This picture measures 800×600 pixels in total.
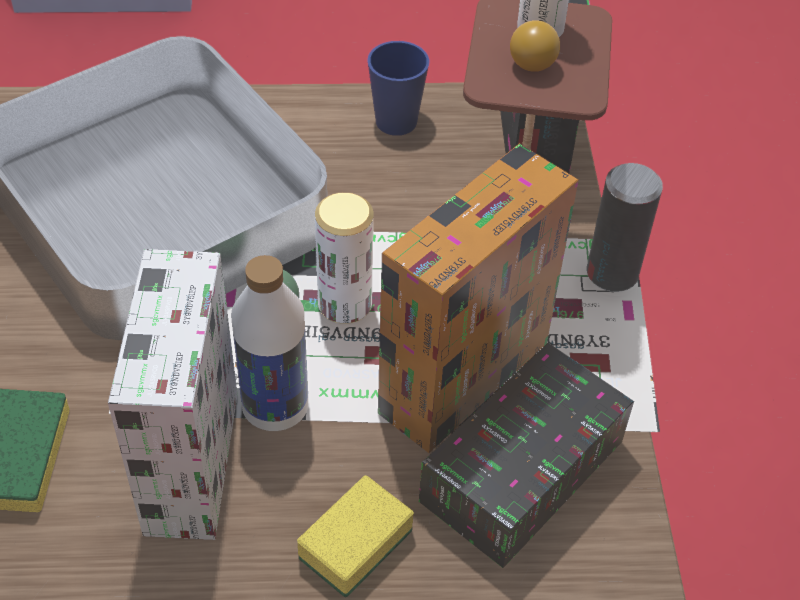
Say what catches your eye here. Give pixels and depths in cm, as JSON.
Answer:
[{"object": "cup", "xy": [397, 94], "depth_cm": 133.0}, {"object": "box", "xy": [176, 393], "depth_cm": 91.5}]

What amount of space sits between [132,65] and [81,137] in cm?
9.6

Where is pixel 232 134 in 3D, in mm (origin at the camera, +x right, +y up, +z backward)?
(-184, 182, -1375)

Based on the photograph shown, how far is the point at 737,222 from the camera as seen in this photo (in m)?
2.537

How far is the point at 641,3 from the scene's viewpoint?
299.1cm

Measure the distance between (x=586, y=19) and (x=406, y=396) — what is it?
37.7cm

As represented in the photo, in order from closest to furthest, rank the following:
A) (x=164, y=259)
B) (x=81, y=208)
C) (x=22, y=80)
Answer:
1. (x=164, y=259)
2. (x=81, y=208)
3. (x=22, y=80)

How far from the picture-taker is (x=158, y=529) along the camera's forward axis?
3.443ft

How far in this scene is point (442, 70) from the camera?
2813mm

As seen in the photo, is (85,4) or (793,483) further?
(85,4)

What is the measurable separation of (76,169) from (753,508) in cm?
131.6

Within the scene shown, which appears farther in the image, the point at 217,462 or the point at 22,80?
the point at 22,80

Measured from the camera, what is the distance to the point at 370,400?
1.156 metres

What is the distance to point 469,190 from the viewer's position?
1022 mm

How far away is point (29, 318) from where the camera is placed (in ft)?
3.960

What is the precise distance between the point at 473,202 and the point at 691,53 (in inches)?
79.58

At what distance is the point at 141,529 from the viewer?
41.36 inches

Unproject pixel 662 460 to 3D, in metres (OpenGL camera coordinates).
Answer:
(0.455, -0.278, -2.167)
